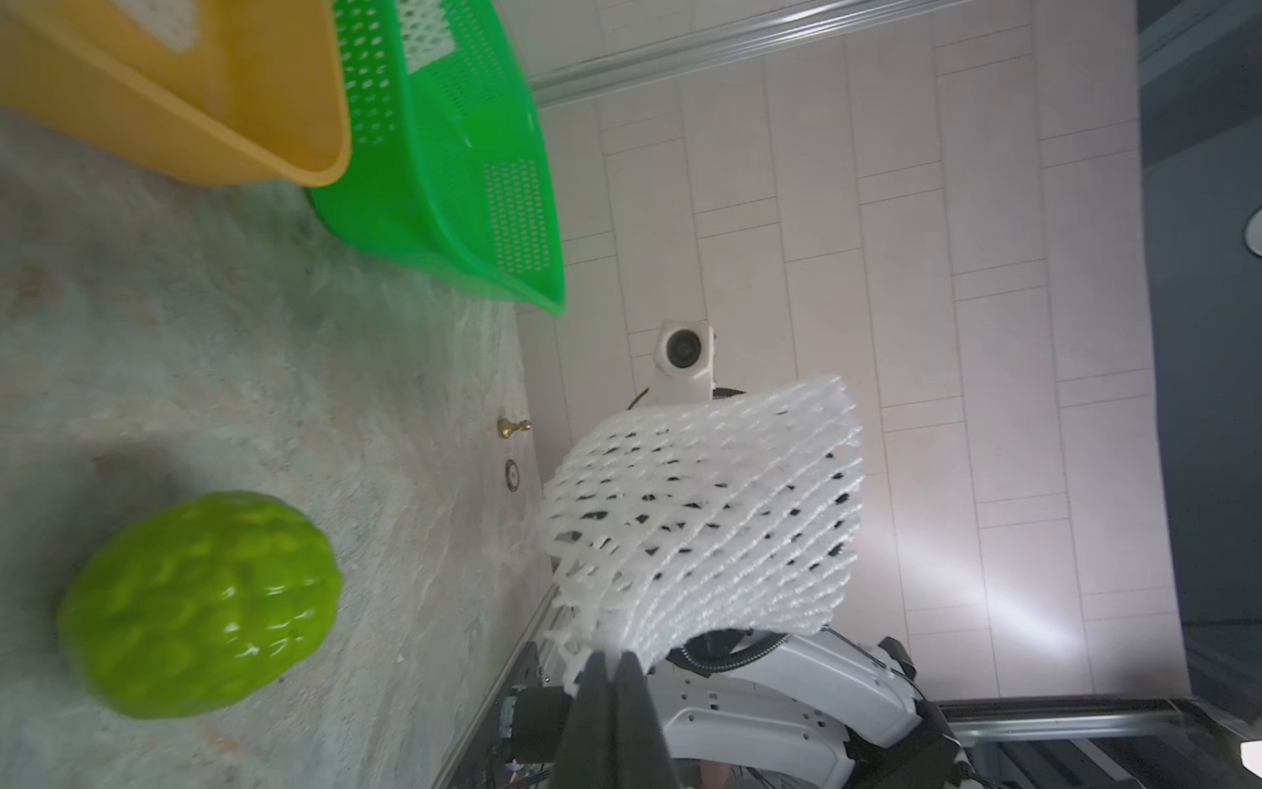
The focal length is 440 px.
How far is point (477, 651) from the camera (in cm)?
41.8
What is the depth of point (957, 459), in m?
0.65
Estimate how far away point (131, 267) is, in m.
0.18
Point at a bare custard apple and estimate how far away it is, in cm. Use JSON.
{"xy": [198, 605], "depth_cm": 14.0}
